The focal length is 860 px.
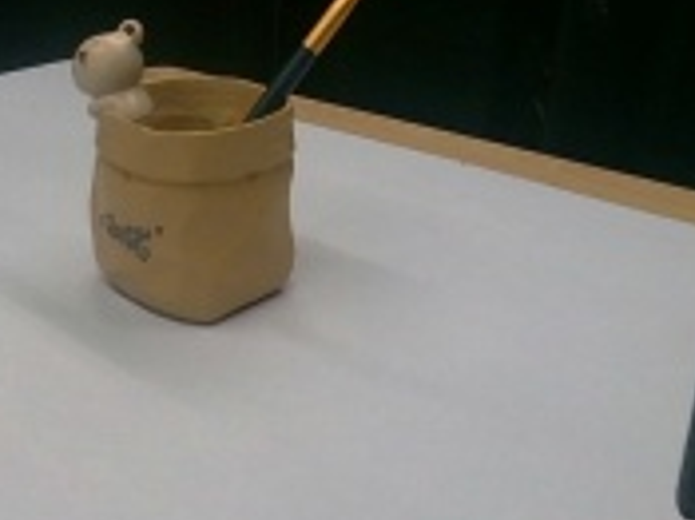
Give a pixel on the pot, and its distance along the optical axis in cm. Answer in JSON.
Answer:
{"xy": [192, 208], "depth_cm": 30.6}

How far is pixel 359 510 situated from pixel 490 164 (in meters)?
0.351

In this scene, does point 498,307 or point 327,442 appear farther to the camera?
point 498,307

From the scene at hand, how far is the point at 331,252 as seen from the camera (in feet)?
1.284

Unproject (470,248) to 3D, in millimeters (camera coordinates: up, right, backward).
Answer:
(5, 52, -401)

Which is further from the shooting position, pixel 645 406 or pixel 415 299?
pixel 415 299

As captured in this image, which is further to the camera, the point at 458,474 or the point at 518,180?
the point at 518,180

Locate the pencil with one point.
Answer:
(319,37)

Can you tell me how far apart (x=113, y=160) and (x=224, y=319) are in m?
0.074

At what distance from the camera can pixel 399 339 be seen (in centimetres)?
32.5

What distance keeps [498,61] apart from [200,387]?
5.195ft

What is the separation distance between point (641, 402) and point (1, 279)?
0.249 meters

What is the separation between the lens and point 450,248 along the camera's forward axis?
0.400 metres

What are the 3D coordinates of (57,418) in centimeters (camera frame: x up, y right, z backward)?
(-5.1, -9.3, -26.6)

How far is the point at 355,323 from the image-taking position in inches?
13.20

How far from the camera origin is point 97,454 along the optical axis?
0.824 ft

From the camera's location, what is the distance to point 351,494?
0.805ft

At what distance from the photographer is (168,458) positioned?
0.829ft

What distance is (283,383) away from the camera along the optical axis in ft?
0.966
